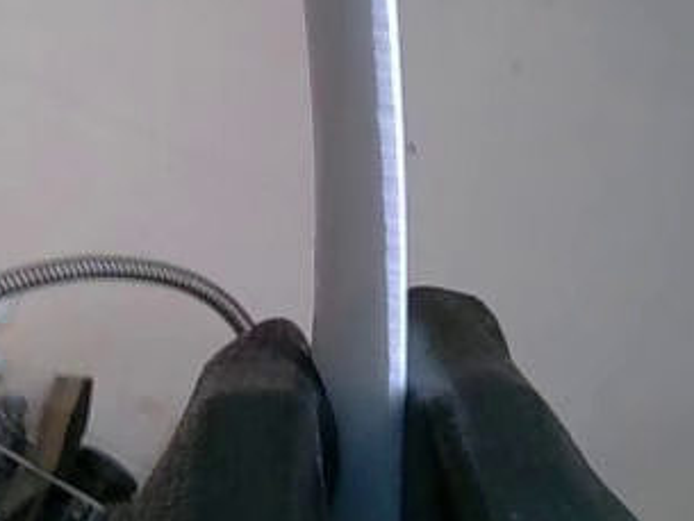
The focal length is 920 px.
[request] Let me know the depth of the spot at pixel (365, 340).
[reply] around 80mm
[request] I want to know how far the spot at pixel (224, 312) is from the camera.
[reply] around 622mm
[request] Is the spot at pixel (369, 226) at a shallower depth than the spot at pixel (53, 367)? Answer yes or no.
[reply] yes
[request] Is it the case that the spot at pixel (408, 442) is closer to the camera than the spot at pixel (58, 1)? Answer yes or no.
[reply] yes
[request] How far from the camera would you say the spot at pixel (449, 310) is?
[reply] around 89mm
